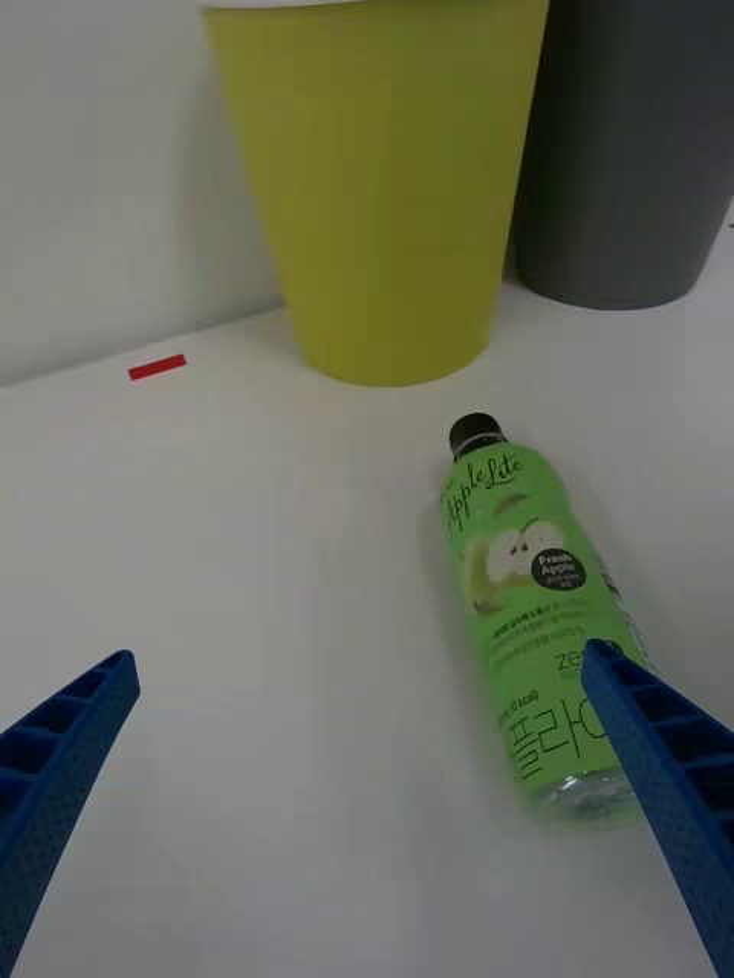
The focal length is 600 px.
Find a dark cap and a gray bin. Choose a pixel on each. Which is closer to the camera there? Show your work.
Dark cap: pixel (470, 433), depth: about 33.4 cm
Gray bin: pixel (627, 168), depth: about 40.9 cm
Compare the depths: 33.4 < 40.9
Answer: dark cap
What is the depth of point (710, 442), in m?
0.371
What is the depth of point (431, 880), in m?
0.226
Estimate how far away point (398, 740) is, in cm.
26.3
